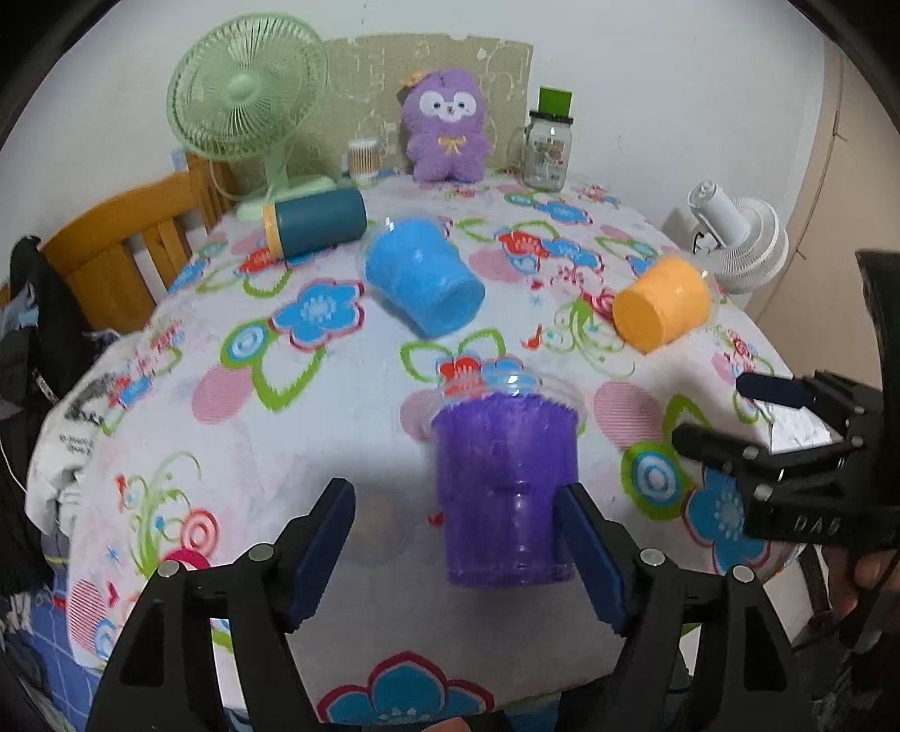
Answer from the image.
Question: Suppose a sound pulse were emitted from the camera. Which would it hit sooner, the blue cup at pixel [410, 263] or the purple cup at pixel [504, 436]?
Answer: the purple cup

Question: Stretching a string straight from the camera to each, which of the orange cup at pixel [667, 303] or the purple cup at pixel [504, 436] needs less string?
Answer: the purple cup

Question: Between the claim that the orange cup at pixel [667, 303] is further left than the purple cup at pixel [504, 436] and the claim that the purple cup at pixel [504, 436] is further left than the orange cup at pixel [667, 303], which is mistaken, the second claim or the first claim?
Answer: the first claim

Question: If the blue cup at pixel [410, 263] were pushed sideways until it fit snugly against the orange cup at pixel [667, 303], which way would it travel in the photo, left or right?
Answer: right

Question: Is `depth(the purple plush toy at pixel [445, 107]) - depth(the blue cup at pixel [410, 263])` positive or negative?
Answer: positive

